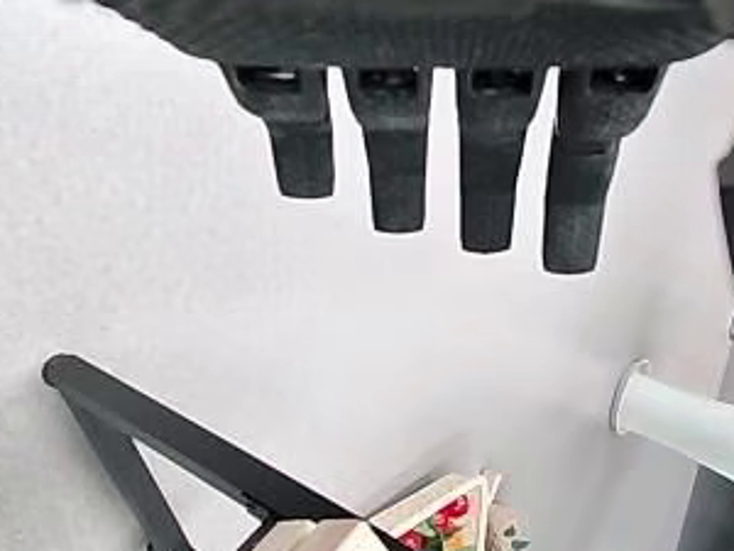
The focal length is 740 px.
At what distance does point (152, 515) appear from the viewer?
78.0cm

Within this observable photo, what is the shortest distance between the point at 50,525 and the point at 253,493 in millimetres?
319

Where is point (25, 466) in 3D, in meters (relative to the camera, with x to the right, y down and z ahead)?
(-0.309, 0.175, 0.711)

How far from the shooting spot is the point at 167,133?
73.0 cm

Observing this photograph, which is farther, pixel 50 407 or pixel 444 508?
pixel 444 508

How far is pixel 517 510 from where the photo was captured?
1628 mm

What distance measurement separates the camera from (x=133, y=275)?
0.745m

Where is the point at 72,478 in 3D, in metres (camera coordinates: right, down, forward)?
(-0.283, 0.197, 0.749)

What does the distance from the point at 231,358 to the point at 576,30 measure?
83.1 centimetres

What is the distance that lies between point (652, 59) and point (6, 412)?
0.710 meters

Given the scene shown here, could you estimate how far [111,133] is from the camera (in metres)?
0.689

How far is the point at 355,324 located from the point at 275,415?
167 millimetres

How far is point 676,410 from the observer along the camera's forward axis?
187.6 centimetres

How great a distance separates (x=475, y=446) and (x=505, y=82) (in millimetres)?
1363

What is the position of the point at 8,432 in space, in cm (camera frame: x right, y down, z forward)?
(-31.4, 13.9, 68.9)

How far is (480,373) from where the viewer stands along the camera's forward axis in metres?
1.338

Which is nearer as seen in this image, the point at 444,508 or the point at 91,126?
the point at 91,126

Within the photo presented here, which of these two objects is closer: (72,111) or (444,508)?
(72,111)

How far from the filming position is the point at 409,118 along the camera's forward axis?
0.444 feet

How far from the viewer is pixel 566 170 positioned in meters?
0.137

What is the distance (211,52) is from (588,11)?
0.135ft
